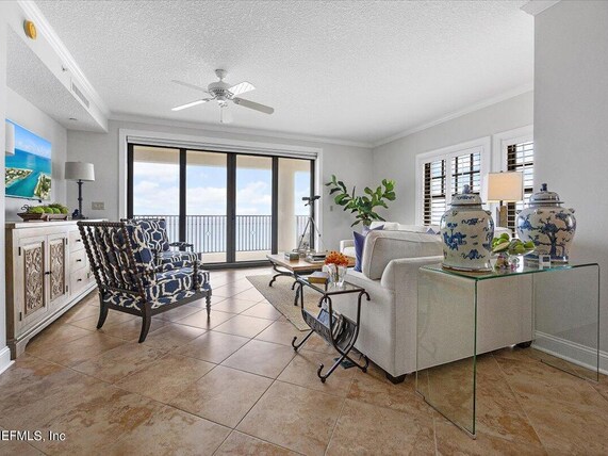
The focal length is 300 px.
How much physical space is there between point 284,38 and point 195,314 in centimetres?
277

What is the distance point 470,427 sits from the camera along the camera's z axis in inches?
57.3

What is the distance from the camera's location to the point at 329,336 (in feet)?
6.33

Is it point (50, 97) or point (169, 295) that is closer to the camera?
point (169, 295)

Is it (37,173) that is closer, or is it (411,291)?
(411,291)

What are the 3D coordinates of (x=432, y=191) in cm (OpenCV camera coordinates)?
(217, -63, 524)

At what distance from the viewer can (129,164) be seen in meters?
4.92

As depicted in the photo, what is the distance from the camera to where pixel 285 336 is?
8.28 ft

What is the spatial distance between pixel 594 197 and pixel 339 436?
87.8 inches

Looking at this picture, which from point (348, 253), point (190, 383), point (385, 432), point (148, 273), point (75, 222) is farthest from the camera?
point (348, 253)

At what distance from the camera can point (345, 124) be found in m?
5.32

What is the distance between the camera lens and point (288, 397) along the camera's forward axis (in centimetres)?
167

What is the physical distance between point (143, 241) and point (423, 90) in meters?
3.69

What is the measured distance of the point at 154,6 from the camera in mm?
2261

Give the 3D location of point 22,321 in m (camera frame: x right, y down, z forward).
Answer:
(-2.06, 0.68, 2.10)

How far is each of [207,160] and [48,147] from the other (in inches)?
94.1

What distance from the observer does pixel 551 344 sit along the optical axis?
2.28m

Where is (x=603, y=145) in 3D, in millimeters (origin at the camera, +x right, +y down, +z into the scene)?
(1931, -535, 2053)

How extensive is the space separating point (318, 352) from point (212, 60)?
2.95 metres

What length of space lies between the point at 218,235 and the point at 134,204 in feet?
5.19

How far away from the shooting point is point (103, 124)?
4293 mm

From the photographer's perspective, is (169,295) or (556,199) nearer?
(556,199)

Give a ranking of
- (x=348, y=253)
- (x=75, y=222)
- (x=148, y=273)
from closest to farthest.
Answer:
(x=148, y=273) → (x=75, y=222) → (x=348, y=253)
